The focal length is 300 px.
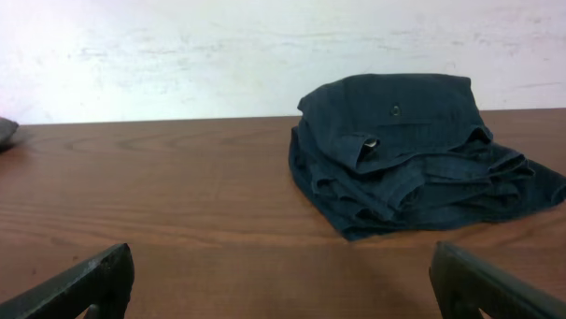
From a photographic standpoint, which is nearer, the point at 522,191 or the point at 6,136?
the point at 522,191

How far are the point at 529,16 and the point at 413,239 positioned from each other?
0.458 m

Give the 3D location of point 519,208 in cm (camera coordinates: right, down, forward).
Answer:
(26.2, 5.4, 33.6)

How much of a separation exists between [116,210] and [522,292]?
0.417m

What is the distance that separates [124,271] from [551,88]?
0.739 metres

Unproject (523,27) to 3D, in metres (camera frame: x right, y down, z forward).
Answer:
(0.406, -0.223, 0.511)

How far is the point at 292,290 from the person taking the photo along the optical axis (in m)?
0.276

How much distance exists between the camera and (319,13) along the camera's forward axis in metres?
0.512

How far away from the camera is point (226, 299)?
10.64 inches

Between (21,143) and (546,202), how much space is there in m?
0.836

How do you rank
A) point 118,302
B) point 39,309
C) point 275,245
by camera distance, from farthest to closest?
point 275,245 > point 118,302 > point 39,309

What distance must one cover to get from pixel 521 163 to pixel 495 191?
3.8cm

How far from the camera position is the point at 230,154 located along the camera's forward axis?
493 mm

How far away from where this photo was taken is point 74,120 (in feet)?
2.108

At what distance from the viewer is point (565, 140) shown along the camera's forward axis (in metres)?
0.476

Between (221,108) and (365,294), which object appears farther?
(221,108)

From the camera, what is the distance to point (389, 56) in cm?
54.5

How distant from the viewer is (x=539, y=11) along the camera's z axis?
1.634ft

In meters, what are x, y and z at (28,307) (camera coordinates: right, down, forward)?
(-0.052, 0.030, 0.061)

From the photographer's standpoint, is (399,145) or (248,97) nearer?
(399,145)

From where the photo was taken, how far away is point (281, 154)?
484 mm

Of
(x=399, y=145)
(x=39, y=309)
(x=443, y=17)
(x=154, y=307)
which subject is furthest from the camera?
(x=443, y=17)

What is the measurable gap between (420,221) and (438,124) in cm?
13.8
